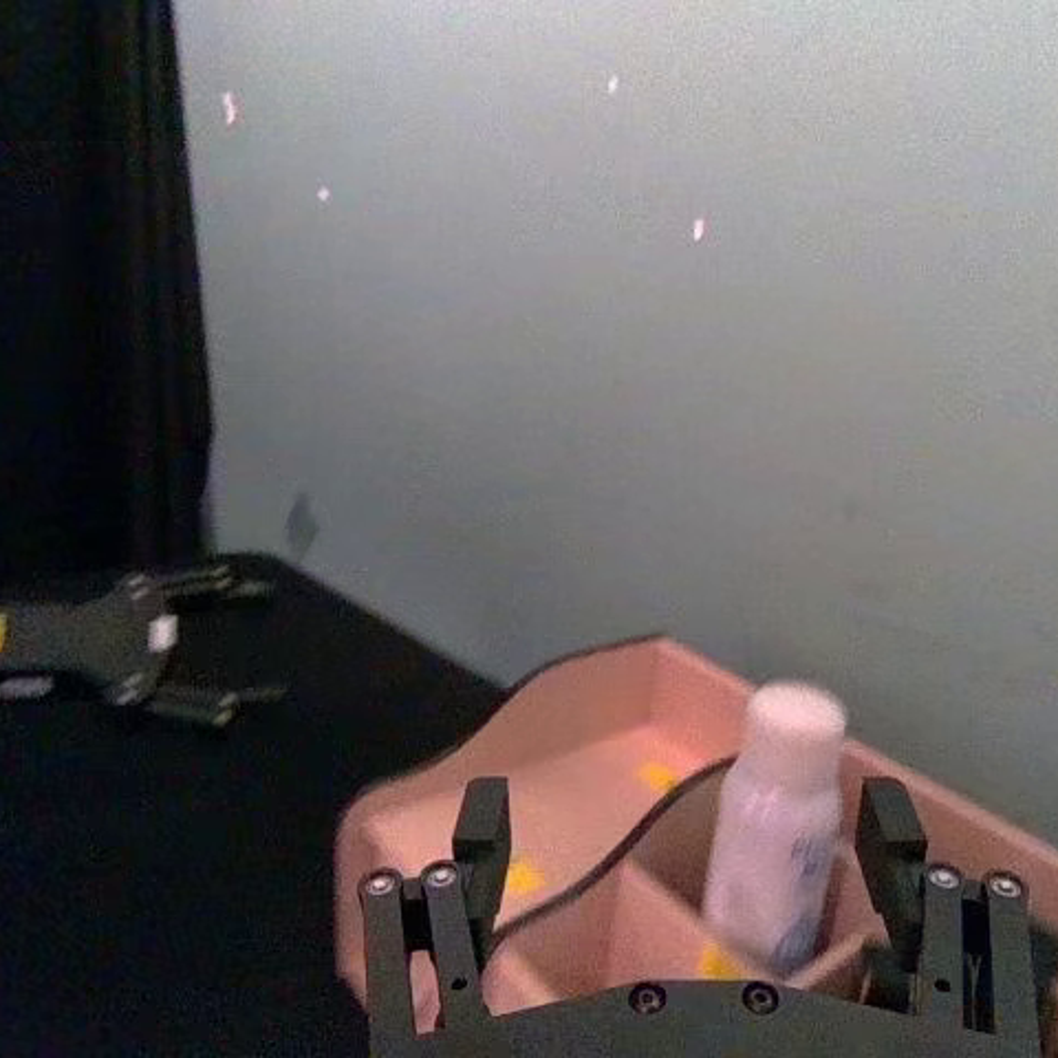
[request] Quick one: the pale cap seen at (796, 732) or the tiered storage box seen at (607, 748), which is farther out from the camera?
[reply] tiered storage box
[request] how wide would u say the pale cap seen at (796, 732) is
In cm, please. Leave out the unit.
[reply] 3.2
